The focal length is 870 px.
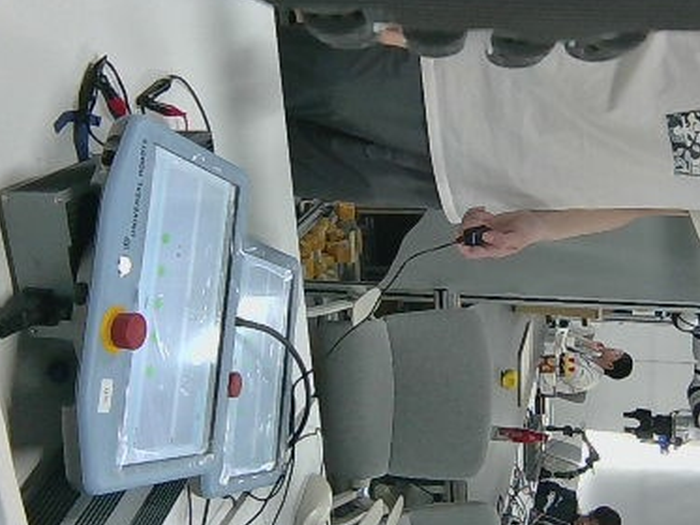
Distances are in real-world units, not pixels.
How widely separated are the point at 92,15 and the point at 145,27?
0.083 meters

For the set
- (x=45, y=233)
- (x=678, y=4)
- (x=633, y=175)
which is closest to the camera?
(x=678, y=4)

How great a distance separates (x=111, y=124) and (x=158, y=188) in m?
0.112

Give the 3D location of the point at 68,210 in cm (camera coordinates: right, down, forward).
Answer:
(-21.6, -4.0, 69.3)

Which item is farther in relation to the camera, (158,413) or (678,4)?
(158,413)

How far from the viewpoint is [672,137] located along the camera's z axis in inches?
42.28

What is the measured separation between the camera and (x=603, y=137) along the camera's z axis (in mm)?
1102

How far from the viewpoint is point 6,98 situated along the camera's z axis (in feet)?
2.340

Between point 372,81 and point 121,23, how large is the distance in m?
0.406

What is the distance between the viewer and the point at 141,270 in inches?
28.36

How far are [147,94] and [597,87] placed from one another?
551mm

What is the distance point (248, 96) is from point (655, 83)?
0.502m

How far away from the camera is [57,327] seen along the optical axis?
710 mm

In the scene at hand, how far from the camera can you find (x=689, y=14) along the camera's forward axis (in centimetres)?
9.7

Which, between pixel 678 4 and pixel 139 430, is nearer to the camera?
pixel 678 4

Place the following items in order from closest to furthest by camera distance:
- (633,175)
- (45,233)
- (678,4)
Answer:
(678,4), (45,233), (633,175)

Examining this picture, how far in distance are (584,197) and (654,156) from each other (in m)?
0.114

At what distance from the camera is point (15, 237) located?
0.700m

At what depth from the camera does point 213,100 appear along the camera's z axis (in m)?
0.989

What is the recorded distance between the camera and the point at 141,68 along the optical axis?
87.6 centimetres

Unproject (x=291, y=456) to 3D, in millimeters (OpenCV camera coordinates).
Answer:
(-76, 259, 1177)

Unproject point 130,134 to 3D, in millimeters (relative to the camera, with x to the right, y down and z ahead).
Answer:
(-176, -104, 721)
